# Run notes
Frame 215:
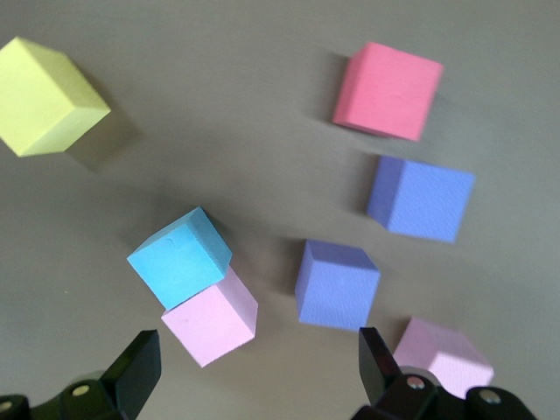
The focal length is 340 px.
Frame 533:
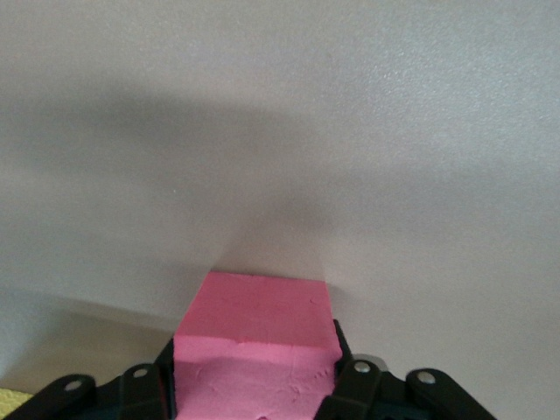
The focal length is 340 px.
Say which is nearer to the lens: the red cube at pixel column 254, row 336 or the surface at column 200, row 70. The red cube at pixel column 254, row 336
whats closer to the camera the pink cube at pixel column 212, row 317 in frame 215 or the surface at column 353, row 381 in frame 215 The pink cube at pixel column 212, row 317 in frame 215
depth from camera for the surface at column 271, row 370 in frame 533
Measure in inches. 4.5 inches
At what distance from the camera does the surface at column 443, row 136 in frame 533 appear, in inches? 5.9 inches
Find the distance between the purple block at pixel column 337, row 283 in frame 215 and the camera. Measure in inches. 11.6 inches
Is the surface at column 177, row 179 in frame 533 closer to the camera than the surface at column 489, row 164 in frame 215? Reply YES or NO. YES
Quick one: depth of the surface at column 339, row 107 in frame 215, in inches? 11.9 inches
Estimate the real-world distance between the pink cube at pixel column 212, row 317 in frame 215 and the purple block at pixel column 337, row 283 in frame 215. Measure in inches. 4.5 inches
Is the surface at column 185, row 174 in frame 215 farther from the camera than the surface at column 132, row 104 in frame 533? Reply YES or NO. YES
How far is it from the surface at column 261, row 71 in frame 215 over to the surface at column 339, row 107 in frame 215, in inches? 3.1 inches
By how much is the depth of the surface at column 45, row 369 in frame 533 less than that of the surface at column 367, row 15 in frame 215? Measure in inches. 4.0 inches
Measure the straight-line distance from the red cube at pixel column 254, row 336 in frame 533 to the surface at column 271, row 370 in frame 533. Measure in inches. 0.5 inches
